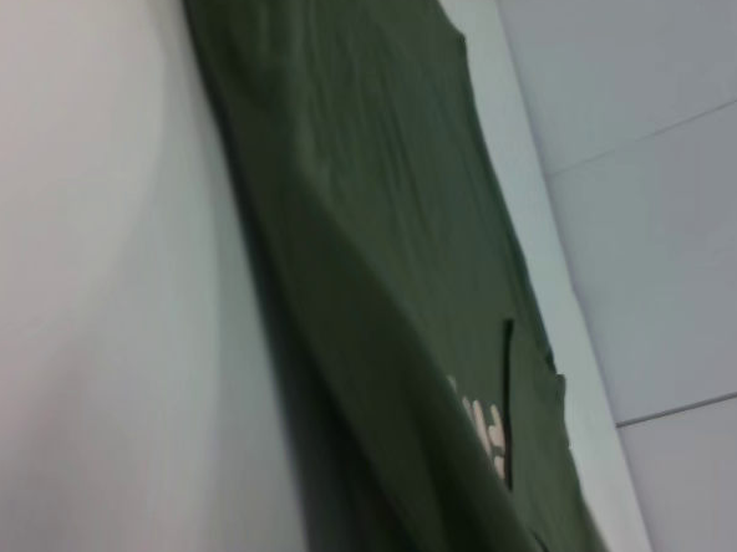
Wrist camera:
Of the spot at (70, 205) and the spot at (417, 255), which one is farther from the camera?
(A) the spot at (70, 205) (B) the spot at (417, 255)
-> (B)
Tell me how far into the scene the spot at (448, 167) sits, measured from the camera.
(A) 24.5 centimeters (B) 37.8 centimeters (C) 89.7 centimeters (D) 58.2 centimeters
-> (D)
Tell me the distance between the camera and the spot at (635, 132).
(A) 49.6 centimeters (B) 108.0 centimeters (C) 73.2 centimeters
-> (B)
Going by depth from the camera, is the spot at (405, 239) the nearer one relative to the spot at (614, 57)?
(A) Yes (B) No
-> (A)
